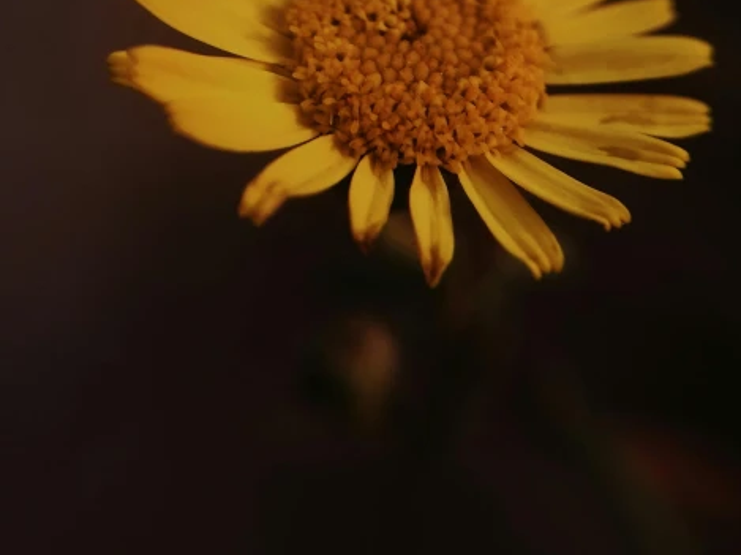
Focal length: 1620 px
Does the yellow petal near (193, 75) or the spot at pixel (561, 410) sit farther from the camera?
The spot at pixel (561, 410)
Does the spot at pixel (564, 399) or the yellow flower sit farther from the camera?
The spot at pixel (564, 399)
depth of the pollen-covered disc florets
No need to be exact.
9 centimetres
